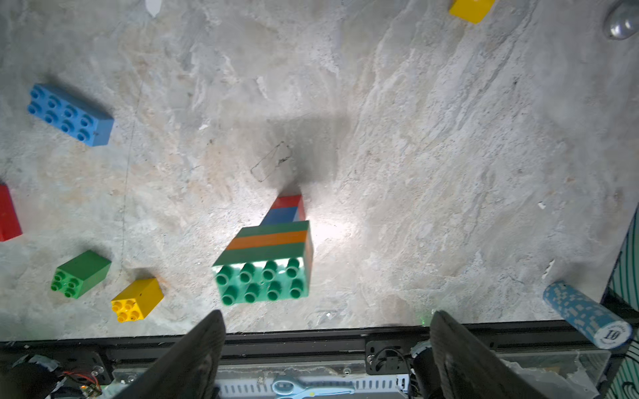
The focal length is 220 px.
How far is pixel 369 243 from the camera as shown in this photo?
30.1cm

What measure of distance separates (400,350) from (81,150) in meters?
0.49

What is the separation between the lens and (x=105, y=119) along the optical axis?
242 mm

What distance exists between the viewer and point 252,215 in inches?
11.37

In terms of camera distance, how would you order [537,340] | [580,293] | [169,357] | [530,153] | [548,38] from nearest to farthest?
1. [169,357]
2. [548,38]
3. [530,153]
4. [580,293]
5. [537,340]

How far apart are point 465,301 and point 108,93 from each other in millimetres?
514

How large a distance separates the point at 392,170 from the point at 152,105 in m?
0.28

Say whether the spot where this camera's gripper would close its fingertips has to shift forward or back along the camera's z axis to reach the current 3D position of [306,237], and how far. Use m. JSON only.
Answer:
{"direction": "forward", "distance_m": 0.084}

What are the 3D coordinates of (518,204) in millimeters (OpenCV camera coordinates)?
(243, 9, 284)

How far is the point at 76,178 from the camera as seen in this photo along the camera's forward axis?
273 millimetres

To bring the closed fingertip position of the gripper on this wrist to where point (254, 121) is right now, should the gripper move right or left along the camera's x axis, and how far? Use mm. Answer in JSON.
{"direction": "left", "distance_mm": 81}

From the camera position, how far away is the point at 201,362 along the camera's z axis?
81 millimetres

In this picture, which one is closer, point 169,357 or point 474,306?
point 169,357

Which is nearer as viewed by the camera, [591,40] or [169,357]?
[169,357]

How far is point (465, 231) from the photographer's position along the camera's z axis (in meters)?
0.30

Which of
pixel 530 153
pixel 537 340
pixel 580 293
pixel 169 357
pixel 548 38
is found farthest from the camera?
pixel 537 340

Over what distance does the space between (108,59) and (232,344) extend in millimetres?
378

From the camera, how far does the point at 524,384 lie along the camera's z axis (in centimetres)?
6.2

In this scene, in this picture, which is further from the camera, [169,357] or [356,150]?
[356,150]

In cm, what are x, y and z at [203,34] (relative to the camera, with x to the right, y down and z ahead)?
(-12.5, -15.5, 22.9)

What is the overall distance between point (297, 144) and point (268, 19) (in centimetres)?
11.8

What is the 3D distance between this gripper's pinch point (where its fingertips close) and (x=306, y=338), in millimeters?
301

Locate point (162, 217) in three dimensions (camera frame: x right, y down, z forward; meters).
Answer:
(-0.210, 0.025, 0.289)

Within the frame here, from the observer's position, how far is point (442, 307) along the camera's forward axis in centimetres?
33.2

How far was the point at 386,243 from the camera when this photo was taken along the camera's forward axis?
0.30 metres

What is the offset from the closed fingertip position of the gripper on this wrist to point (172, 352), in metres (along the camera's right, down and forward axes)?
(-0.049, -0.005, -0.025)

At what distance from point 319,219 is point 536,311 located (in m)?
0.35
